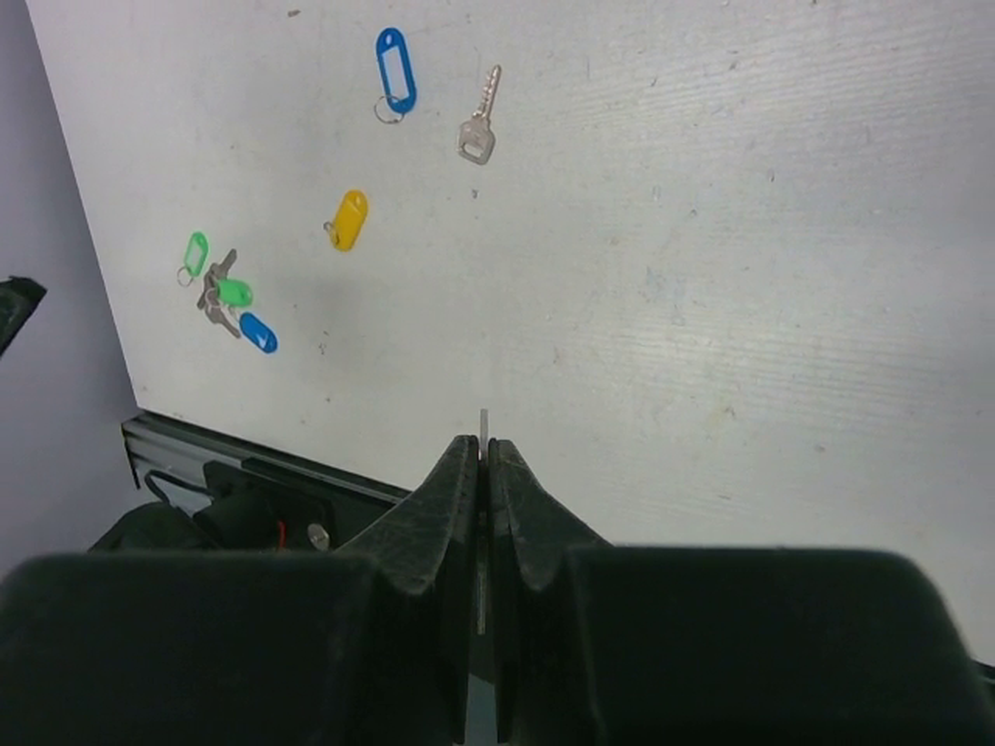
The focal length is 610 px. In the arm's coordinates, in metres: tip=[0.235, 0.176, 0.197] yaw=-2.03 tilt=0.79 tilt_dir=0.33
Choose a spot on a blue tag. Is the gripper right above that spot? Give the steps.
Blue tag: pixel (392, 50)
Spot straight below the gripper: (720, 299)
Error right in the picture ≈ -0.208 m
Error up in the picture ≈ 0.126 m
Picture right, in the arm's axes = (cos(yaw), sin(yaw)) = (cos(-2.03), sin(-2.03)) = (-0.443, -0.896)
Picture up, in the arm's axes = (-sin(yaw), cos(yaw)) = (0.896, -0.443)
Move = error right × picture right + error up × picture up = -0.208 × (-0.443, -0.896) + 0.126 × (0.896, -0.443) = (0.205, 0.131) m
Goal = tip + move = (0.235, 0.176) + (0.205, 0.131) = (0.440, 0.307) m
Distance to move = √(0.205² + 0.131²) = 0.243 m
Lined up (within 0.02 m)? 0.243 ≥ 0.02, so no
